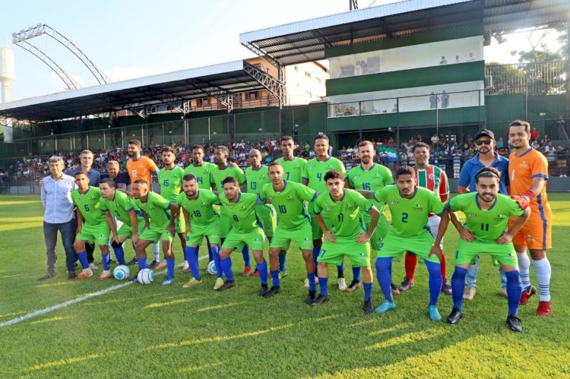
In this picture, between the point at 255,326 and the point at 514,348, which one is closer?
the point at 514,348

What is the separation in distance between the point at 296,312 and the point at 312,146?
18.0m

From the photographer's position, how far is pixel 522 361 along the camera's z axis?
3.08m

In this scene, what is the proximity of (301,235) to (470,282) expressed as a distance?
2.19m

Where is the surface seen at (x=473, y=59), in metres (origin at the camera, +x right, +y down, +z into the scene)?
(10.96, -7.57, 21.58)

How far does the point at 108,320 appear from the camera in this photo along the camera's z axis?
4.20 m

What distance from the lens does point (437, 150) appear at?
58.8ft

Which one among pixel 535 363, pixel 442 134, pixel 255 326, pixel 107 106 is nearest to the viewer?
pixel 535 363

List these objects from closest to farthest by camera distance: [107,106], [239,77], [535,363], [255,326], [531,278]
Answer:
[535,363] → [255,326] → [531,278] → [239,77] → [107,106]

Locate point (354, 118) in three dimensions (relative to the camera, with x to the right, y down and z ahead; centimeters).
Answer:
(443, -451, 2361)

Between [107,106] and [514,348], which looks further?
[107,106]

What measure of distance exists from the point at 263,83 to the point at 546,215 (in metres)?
23.3

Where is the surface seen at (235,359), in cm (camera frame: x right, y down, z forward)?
(-43, 149, 325)

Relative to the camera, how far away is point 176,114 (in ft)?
123

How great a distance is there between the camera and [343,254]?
4.49 m

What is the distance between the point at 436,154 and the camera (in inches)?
695

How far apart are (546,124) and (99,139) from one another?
32.3 metres

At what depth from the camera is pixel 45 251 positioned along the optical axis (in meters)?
8.18

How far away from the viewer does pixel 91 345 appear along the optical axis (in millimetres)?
3609

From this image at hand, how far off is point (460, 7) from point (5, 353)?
23.1 m

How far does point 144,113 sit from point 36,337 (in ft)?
118

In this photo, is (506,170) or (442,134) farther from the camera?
(442,134)

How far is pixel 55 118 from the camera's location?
40781 mm
